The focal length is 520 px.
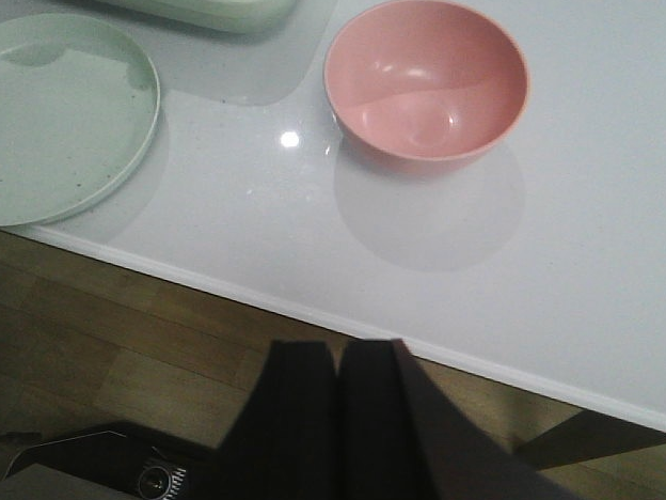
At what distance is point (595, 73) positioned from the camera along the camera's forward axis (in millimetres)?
419

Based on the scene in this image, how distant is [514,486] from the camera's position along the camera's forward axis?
66mm

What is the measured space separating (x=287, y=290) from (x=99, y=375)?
0.913 m

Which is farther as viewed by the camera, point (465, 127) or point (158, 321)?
point (158, 321)

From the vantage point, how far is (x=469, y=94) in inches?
14.53

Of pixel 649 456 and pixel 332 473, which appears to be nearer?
pixel 332 473

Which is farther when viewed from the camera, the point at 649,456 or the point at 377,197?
the point at 649,456

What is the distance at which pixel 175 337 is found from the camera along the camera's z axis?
113.1 centimetres

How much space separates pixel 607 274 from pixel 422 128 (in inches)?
6.28

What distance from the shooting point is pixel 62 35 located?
1.366ft

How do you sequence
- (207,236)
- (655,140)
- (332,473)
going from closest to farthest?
(332,473)
(207,236)
(655,140)

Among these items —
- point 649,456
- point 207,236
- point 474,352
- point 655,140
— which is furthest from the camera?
point 649,456

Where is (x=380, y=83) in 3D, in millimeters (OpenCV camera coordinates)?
(35, -124, 391)

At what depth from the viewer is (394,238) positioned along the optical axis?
364mm

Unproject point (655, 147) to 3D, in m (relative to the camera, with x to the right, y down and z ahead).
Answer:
(0.238, -0.075, 0.392)

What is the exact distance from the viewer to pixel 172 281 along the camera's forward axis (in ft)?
1.154

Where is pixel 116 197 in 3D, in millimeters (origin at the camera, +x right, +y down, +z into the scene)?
(-153, -37, 372)

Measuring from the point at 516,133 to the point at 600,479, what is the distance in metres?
0.885

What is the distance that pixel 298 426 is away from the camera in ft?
0.264

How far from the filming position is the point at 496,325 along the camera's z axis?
0.341m

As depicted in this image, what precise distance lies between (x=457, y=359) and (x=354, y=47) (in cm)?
22.4

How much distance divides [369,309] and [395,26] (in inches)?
7.85

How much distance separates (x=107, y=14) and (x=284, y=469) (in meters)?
0.466
